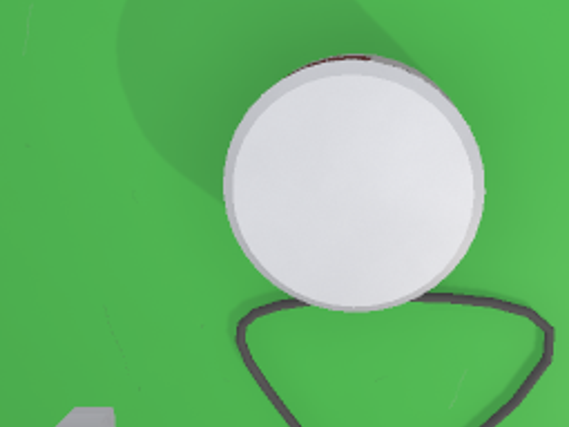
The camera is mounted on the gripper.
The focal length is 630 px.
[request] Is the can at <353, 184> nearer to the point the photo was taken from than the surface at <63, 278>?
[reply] yes
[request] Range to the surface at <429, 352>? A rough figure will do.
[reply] approximately 25cm
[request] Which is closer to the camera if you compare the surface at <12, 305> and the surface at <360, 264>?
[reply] the surface at <360, 264>
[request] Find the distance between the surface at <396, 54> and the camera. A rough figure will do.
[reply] approximately 22cm
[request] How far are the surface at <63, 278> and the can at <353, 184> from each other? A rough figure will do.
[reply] approximately 13cm
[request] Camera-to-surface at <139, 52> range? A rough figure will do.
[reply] approximately 23cm
